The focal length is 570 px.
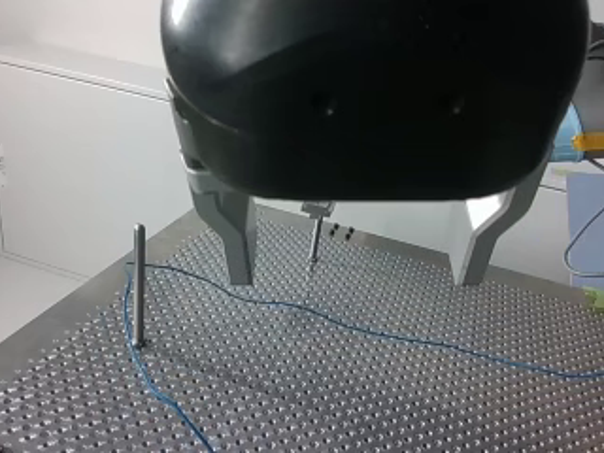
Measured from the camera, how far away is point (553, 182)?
1373 millimetres

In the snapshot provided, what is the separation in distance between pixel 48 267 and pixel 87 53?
73.3 centimetres

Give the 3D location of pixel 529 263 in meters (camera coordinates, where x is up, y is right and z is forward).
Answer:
(-0.093, 0.575, 1.442)

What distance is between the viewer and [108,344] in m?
0.678

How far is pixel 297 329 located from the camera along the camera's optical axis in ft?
2.482

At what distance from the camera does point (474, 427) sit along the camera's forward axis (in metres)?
0.633

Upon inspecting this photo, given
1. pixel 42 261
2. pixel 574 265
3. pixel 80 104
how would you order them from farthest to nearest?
1. pixel 42 261
2. pixel 80 104
3. pixel 574 265

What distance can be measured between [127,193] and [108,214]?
114mm

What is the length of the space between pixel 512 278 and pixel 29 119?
1495 mm

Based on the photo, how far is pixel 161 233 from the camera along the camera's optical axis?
94.4 centimetres

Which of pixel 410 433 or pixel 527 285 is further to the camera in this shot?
pixel 527 285

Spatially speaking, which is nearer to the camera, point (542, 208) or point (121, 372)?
point (121, 372)

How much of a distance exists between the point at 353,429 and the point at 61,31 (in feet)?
5.889

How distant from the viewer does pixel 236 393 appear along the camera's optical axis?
0.630 meters

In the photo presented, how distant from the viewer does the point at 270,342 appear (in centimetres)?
72.3

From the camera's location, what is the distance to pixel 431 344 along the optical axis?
766 millimetres

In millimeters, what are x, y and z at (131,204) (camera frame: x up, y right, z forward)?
(67, -527, 1785)

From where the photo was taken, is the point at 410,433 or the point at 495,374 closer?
the point at 410,433

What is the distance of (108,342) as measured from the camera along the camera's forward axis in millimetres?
680

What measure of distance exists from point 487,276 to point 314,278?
12.19 inches

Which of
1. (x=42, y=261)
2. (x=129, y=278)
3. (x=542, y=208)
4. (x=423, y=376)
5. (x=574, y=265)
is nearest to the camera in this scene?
(x=423, y=376)

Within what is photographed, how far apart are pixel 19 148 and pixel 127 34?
1.619ft

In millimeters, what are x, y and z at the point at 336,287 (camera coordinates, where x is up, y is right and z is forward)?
(-93, 53, 865)
